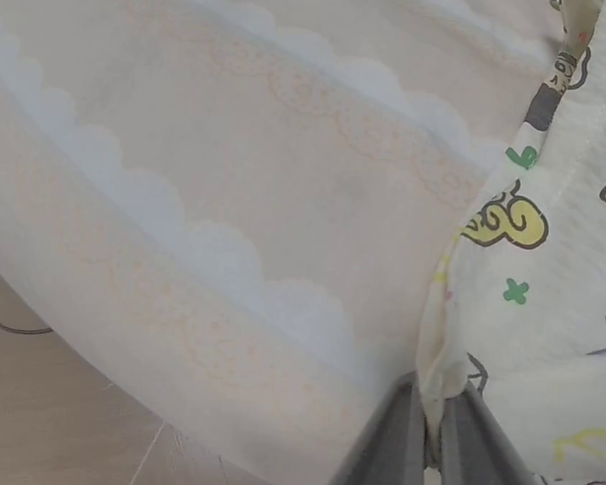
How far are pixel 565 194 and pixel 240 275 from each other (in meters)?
0.094

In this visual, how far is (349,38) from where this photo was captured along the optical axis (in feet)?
0.437

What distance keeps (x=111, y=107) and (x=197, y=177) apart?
46 millimetres

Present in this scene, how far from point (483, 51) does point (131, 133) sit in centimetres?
14.0

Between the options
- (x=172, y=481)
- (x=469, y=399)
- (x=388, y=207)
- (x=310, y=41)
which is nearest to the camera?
(x=469, y=399)

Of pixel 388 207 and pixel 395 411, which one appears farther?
pixel 388 207

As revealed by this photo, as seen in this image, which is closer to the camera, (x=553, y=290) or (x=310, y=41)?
(x=553, y=290)

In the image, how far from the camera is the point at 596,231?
8.2 cm

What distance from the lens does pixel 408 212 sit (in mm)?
107

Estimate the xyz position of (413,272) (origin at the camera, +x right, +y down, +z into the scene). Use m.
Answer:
(0.030, 0.009, 0.101)

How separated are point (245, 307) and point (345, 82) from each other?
81 mm

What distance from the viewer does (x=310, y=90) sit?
0.124 m

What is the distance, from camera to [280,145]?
0.117 metres

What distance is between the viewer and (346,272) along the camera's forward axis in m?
0.103

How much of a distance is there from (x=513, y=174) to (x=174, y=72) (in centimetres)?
12.4

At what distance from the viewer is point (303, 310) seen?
101 mm

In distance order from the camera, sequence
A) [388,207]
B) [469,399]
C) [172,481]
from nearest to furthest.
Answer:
[469,399]
[388,207]
[172,481]

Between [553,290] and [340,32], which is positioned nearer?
[553,290]

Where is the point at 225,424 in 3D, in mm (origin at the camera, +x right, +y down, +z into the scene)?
(-24, 51, 107)

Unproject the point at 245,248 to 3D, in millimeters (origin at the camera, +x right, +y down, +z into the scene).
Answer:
(-16, 2, 108)

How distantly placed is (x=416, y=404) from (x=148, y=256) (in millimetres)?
82

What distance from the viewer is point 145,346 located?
0.111 m

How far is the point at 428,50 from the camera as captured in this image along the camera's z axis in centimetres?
13.1
